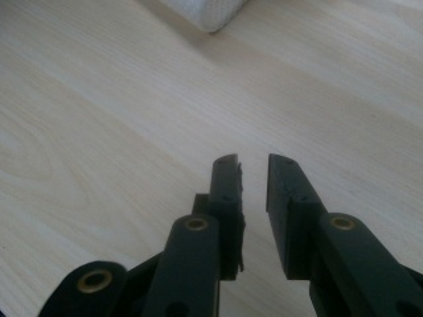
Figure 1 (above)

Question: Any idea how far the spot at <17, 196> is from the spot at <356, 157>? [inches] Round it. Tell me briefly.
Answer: Close to 7 inches.

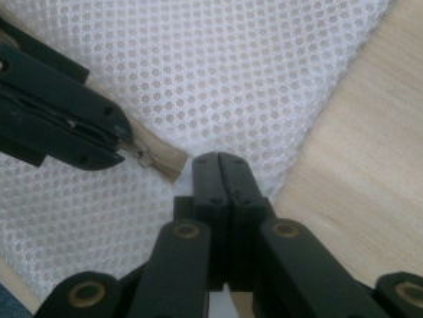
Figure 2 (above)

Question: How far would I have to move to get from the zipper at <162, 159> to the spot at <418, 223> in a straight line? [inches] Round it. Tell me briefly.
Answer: 4 inches or so.

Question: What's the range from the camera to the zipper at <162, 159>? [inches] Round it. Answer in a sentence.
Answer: I'd say 4 inches.

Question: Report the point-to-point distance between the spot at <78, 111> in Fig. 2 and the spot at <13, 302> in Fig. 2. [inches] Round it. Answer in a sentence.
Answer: I get 6 inches.

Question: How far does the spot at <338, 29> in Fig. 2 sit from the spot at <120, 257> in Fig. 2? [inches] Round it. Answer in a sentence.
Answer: It comes to 4 inches.

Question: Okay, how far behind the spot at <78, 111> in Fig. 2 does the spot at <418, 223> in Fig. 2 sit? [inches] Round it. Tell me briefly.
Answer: Just about 1 inch.

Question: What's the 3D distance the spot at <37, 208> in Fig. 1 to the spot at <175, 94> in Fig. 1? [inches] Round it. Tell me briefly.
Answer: 4 inches or so.

